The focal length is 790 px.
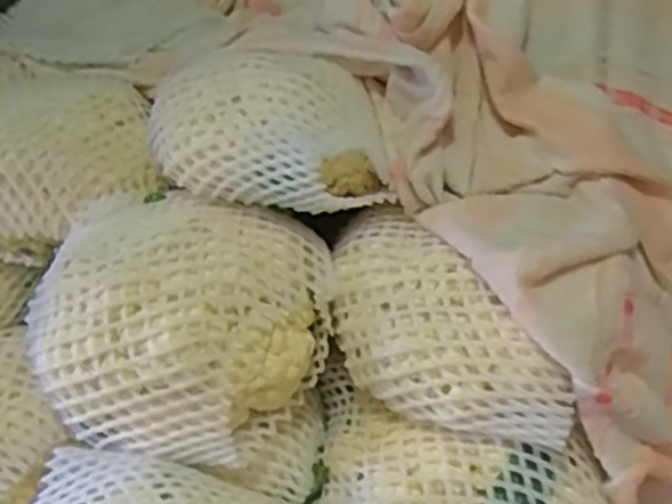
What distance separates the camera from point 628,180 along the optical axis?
23.10 inches

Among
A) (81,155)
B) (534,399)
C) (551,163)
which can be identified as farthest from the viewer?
(81,155)

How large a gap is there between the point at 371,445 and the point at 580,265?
18.2cm

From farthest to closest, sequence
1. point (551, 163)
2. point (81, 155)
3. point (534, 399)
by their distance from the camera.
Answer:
point (81, 155)
point (551, 163)
point (534, 399)

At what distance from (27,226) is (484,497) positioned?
1.320ft

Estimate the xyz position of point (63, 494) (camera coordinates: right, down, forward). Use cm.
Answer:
(-17.5, 15.5, 50.5)

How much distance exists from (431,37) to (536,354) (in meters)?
0.259

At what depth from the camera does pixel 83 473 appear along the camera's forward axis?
0.516 m

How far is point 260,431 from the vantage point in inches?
21.45

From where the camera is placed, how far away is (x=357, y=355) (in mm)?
540

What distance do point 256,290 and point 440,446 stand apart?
157mm

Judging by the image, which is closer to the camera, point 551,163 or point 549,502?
point 549,502

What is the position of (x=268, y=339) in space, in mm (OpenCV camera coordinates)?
(-44, 58, 520)

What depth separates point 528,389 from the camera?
0.490 meters

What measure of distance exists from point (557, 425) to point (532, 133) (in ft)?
0.719

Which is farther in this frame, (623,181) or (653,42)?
(653,42)

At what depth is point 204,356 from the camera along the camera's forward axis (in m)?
0.497

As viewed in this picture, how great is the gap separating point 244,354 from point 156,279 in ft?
0.248

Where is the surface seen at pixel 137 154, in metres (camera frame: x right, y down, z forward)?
(-0.166, -0.081, 0.658)

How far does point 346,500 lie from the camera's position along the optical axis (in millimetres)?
516

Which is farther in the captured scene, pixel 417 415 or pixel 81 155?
pixel 81 155

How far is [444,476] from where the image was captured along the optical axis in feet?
1.618

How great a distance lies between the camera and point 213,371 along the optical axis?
1.638 feet
